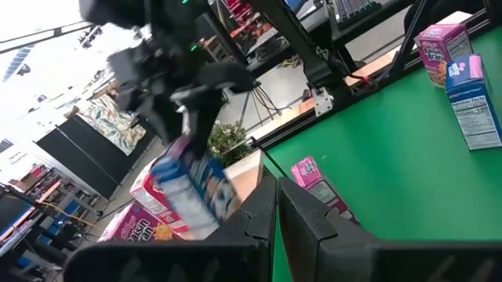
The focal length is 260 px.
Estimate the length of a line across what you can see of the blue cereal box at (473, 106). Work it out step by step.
Real span ≈ 13.8 cm
Opposite edges: (458, 57), (487, 147)
Apparent span = √((487 - 458)² + (147 - 57)²) = 95 px
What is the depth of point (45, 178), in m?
3.883
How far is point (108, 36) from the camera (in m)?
4.560
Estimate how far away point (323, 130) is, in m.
0.678
